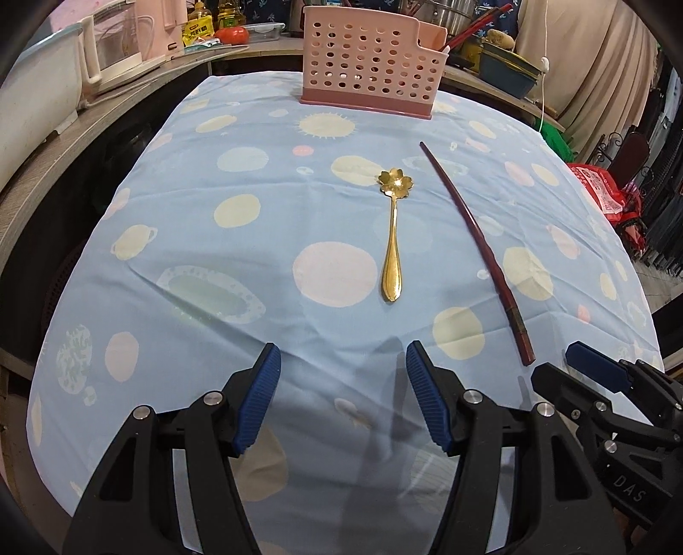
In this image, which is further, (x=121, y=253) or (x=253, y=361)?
(x=121, y=253)

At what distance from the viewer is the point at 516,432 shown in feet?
0.192

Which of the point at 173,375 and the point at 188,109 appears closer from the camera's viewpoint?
the point at 173,375

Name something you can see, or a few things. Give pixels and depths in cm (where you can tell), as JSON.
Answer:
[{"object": "pink perforated utensil basket", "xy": [366, 68], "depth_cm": 25.1}, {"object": "dark red chopstick", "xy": [488, 255], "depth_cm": 17.0}, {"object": "counter", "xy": [124, 100]}, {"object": "blue spotted tablecloth", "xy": [239, 255], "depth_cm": 15.2}, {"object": "gold spoon", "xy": [393, 232], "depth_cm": 17.5}]

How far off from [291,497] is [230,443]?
59mm

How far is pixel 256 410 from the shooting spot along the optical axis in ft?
0.264

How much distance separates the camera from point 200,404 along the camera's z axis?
68 millimetres

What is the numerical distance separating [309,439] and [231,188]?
0.183m

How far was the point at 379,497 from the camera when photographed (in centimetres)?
8.9

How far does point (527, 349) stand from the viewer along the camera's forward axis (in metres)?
0.130

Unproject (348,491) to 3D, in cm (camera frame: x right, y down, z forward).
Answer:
(0.3, 9.7, 9.0)

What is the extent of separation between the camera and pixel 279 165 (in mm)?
208

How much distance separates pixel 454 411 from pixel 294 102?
0.375 metres

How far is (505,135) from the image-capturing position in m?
0.332

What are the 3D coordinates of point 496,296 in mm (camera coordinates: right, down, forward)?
(103, 13, 154)

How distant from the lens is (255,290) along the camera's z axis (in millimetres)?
141

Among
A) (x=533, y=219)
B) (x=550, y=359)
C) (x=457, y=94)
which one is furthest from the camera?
(x=457, y=94)

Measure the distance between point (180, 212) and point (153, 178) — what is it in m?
0.078
